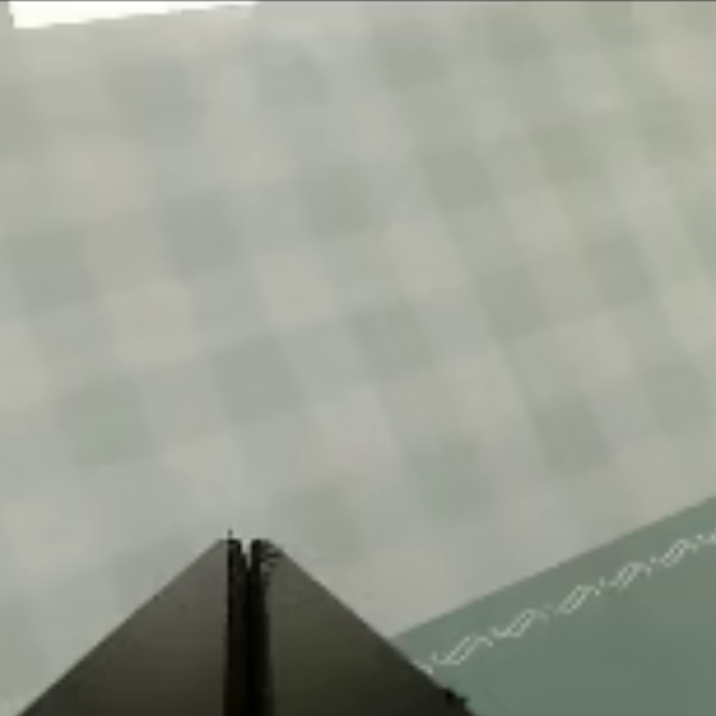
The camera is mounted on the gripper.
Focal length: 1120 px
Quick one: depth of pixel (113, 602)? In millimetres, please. Somewhere near 455 millimetres.
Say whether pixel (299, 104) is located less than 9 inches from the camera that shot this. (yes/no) No
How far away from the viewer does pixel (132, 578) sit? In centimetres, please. It's about 46.1 centimetres away.
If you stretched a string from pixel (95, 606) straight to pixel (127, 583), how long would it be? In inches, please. The distance is about 0.7 inches.
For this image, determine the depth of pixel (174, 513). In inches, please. Pixel (174, 513) sits about 18.8 inches away.
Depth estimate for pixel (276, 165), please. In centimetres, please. Depth: 54.6 centimetres.
